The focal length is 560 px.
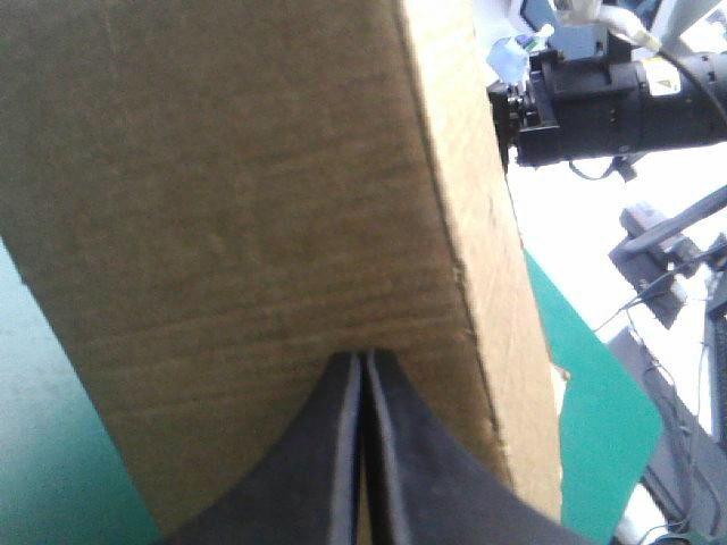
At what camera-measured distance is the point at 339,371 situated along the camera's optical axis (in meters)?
0.104

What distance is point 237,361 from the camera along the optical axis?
0.120 meters

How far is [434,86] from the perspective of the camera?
0.344 feet

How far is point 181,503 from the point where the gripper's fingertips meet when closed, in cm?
5.8

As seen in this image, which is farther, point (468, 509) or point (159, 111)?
point (159, 111)

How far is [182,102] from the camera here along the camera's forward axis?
0.102 metres

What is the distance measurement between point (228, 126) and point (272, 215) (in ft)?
0.059

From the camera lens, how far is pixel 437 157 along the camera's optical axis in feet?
0.329

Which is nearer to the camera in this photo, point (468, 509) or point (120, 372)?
point (468, 509)

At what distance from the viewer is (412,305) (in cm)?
11.0

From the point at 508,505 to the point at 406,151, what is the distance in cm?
5.8

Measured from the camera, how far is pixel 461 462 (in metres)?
0.076

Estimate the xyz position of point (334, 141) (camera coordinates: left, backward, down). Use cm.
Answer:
(0.4, -10.0, -1.8)

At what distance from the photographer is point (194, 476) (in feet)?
0.440

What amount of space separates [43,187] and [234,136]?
0.136 feet

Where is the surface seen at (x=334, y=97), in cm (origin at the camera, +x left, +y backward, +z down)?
(0.4, -9.7, -2.6)

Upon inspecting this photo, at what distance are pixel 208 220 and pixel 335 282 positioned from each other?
28 millimetres

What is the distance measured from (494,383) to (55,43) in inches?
4.21

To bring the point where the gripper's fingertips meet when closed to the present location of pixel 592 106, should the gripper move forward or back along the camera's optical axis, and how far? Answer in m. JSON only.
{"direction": "forward", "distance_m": 0.325}

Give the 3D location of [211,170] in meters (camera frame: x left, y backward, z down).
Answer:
(0.027, -0.106, -0.014)

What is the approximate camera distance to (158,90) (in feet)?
0.333

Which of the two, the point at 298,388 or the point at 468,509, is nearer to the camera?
the point at 468,509

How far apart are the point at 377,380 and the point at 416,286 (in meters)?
0.020

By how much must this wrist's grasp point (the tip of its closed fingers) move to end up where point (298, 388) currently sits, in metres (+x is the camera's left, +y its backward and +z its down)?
(0.014, 0.000, 0.000)

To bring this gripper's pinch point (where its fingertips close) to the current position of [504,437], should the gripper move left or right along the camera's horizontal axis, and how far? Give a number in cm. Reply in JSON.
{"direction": "right", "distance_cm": 3.0}
